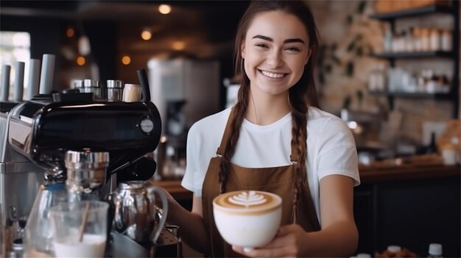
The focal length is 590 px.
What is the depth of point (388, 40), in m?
5.13
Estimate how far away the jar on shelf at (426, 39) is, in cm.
467.2
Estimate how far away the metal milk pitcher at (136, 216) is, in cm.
109.8
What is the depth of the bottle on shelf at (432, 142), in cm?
410.4
